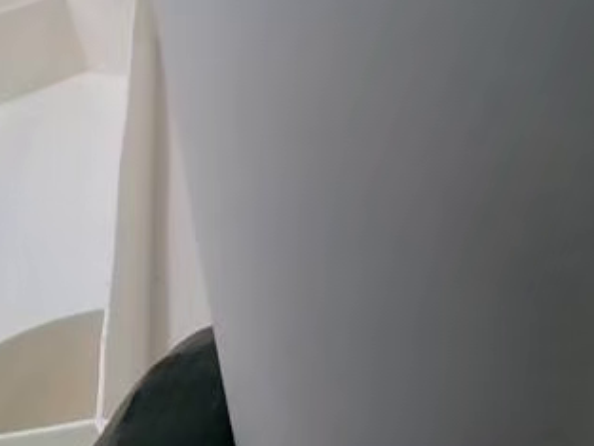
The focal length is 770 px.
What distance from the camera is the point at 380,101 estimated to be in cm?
4.9

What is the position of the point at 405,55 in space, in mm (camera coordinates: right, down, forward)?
(7, -10, 48)

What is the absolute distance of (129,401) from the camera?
70 mm

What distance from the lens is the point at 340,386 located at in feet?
0.171

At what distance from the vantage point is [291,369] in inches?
2.12

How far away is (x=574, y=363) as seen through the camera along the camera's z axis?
5.1cm

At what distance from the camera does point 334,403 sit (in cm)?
5.3

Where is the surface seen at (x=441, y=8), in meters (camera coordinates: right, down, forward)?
(0.009, -0.013, 0.047)

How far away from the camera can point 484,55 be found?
0.156 feet

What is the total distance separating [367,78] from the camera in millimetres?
49

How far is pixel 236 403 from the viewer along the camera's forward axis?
0.199 feet

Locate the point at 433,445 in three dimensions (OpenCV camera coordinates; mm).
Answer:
(9, 15, 52)
